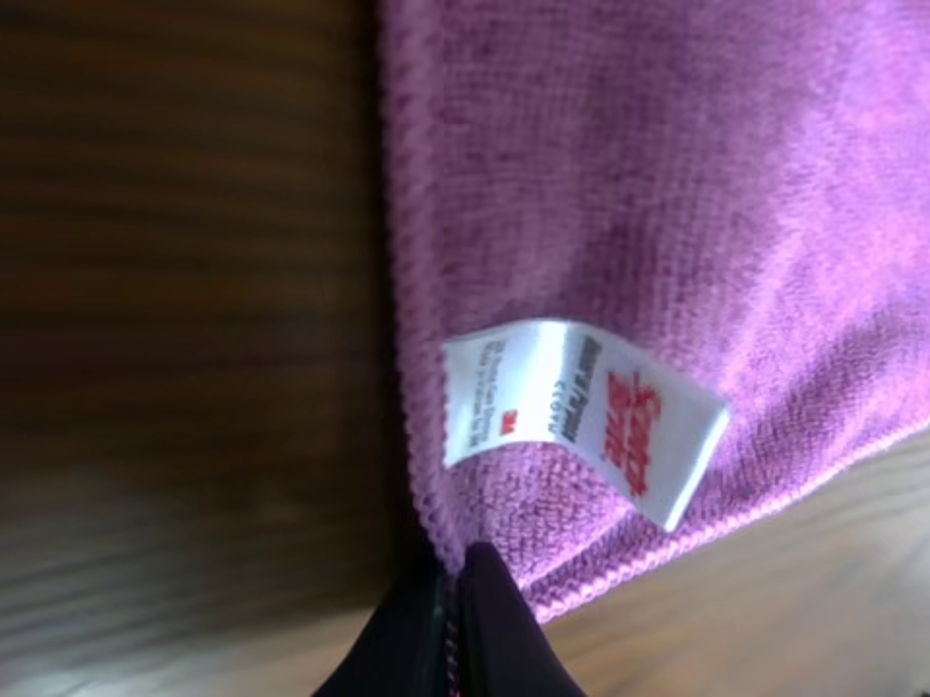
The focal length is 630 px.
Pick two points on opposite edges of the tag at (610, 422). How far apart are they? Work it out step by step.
Physical size ≈ 3.6 cm
Endpoints: (448, 375), (712, 452)
Size in pixels = √((712 − 448)² + (452 − 375)²) = 275 px
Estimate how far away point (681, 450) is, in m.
0.084
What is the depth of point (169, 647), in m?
0.075
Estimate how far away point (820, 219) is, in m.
0.110
